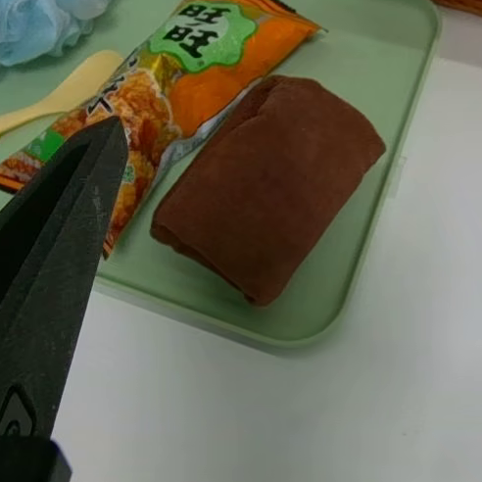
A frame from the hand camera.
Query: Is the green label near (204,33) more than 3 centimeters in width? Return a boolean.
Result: True
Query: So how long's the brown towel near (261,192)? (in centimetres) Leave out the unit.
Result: 11.8
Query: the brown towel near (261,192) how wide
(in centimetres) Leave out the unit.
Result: 8.4
